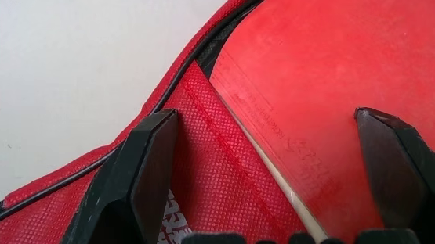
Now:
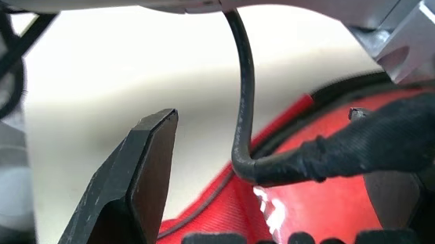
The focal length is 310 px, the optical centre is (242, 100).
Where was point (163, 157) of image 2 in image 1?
on the gripper
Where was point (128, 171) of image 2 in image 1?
on the gripper
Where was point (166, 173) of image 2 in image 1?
on the gripper
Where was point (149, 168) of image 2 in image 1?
on the gripper
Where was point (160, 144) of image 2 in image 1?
on the gripper
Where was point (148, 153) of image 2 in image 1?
on the gripper
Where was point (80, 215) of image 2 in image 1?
on the gripper
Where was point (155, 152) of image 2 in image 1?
on the gripper
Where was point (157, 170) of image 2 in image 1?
on the gripper
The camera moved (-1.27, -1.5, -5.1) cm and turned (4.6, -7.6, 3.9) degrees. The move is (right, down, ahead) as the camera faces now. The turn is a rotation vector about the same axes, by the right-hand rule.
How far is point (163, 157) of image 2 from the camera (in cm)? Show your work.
Match in image 1: it moves with the camera, so can't triangulate
Estimated depth ≈ 9.9 cm
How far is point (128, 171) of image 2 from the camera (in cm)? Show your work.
Match in image 1: it moves with the camera, so can't triangulate
Estimated depth ≈ 7.8 cm
